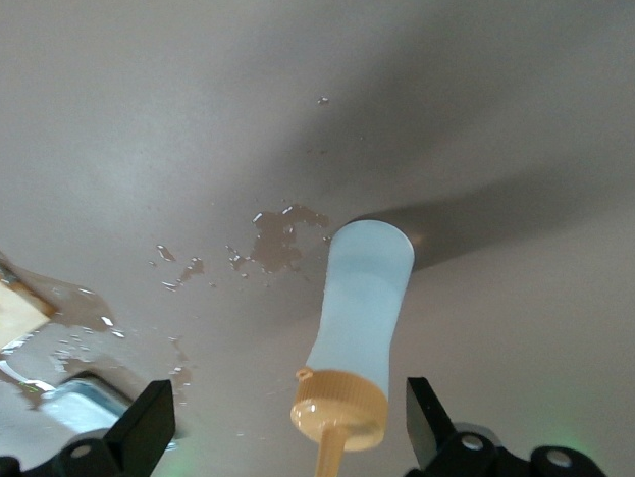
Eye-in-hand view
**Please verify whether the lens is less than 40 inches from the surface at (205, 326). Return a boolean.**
True

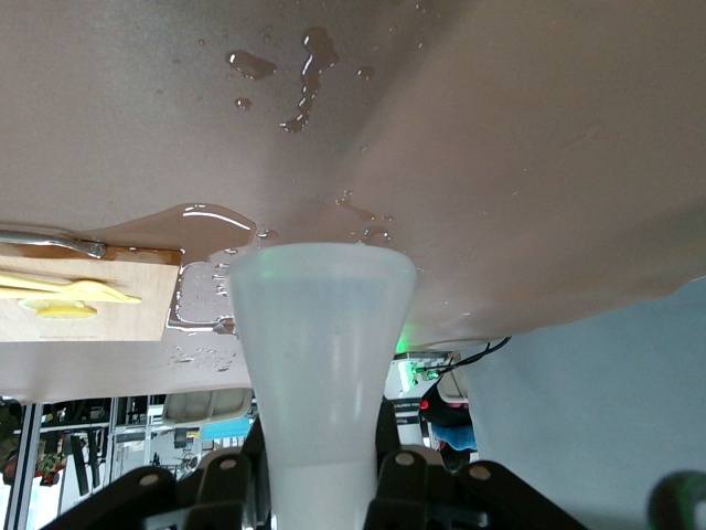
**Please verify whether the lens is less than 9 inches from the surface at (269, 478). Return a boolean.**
True

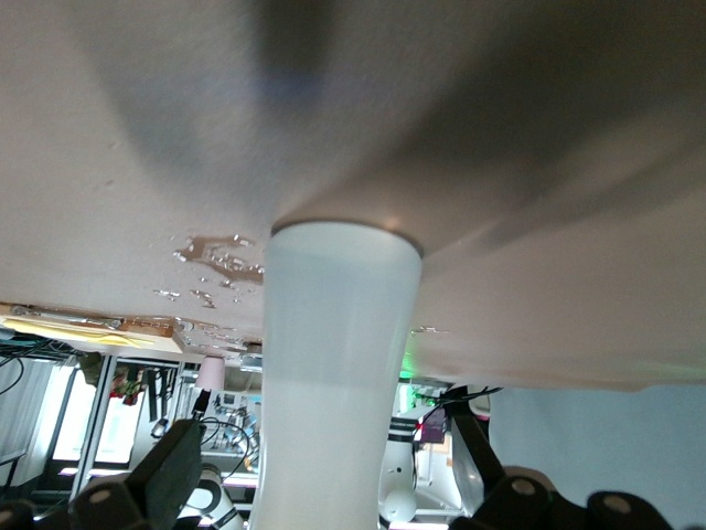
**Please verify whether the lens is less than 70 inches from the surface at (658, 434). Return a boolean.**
True

